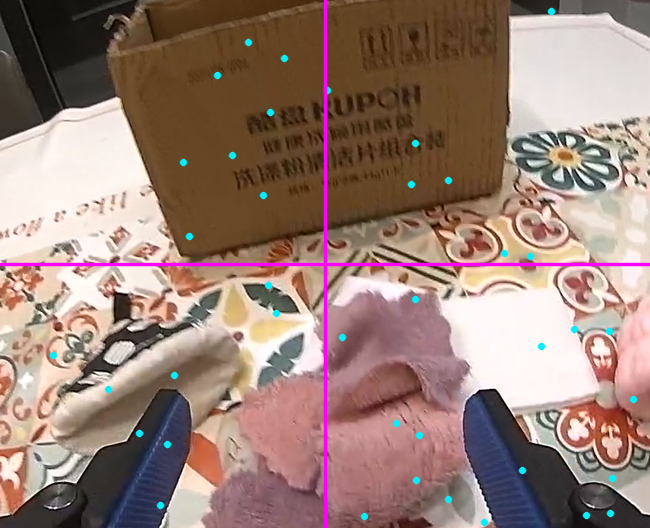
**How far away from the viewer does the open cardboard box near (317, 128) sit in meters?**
About 0.290 m.

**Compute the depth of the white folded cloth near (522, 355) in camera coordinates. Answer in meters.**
Around 0.249 m.

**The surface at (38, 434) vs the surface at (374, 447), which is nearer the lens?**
Closer: the surface at (374, 447)

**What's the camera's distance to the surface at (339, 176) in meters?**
Somewhere near 0.316 m.

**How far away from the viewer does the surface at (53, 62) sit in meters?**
Roughly 2.957 m.

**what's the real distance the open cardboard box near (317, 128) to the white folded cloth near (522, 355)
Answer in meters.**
0.173 m or so.

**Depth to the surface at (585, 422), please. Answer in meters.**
0.220 m or so.

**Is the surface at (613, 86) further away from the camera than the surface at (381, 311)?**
yep

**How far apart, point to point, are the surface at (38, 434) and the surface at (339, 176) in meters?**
Around 0.249 m, point to point.

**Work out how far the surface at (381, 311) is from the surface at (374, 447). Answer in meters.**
About 0.093 m, straight-line.

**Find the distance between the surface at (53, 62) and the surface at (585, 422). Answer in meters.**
Straight line: 3.719 m.

